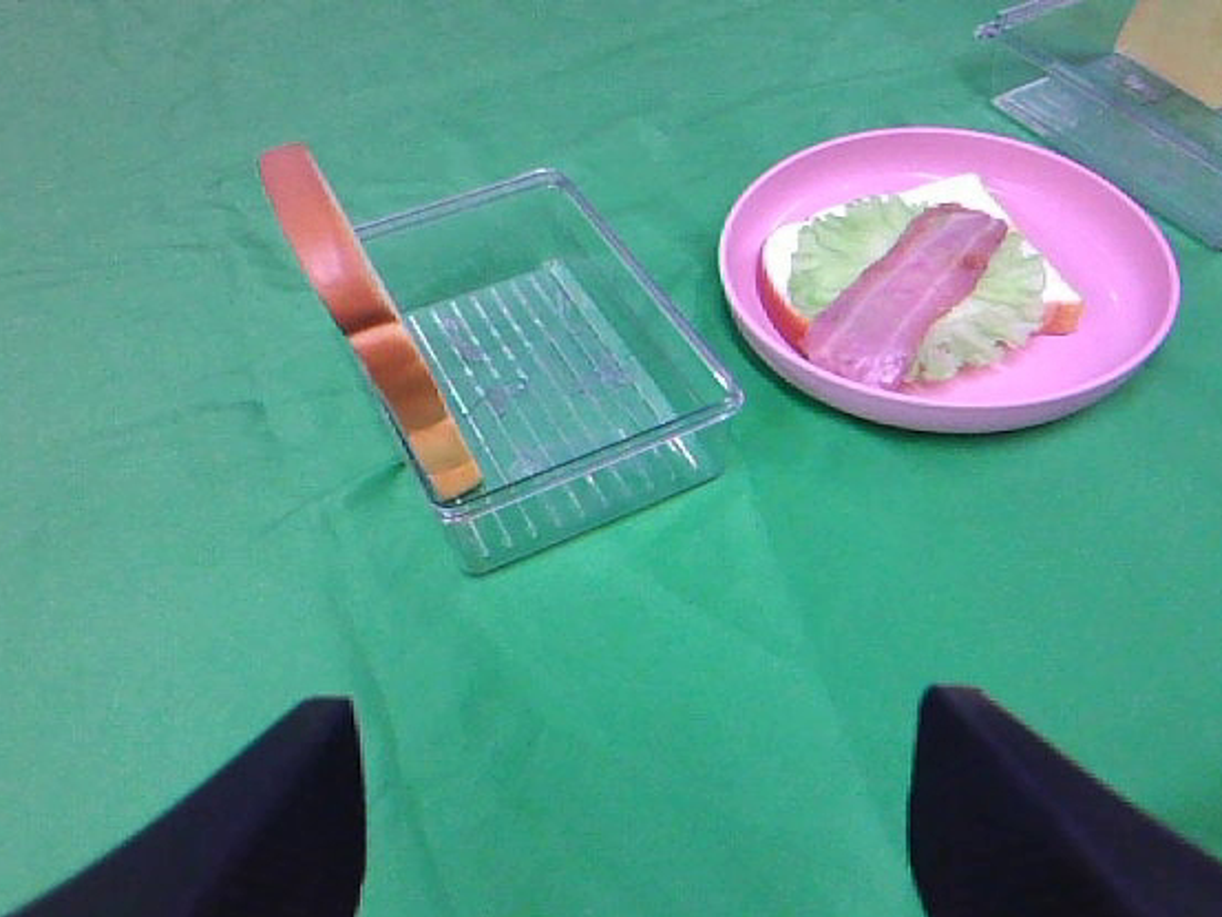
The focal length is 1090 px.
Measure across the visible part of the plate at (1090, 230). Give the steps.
Physical size ≈ 20.7 cm
Opposite edges: (721, 279), (1178, 279)
Size in pixels = 1178 − 721 = 457 px
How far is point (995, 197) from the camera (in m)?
0.568
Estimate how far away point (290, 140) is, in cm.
66.8
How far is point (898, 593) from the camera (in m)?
0.430
